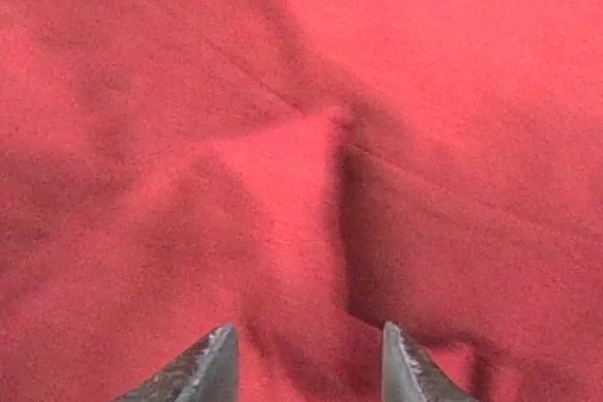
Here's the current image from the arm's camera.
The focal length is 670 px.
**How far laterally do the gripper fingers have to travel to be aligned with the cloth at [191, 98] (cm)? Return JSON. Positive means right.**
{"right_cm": -3.7}

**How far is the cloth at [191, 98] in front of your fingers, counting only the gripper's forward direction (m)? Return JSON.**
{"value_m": 0.083}

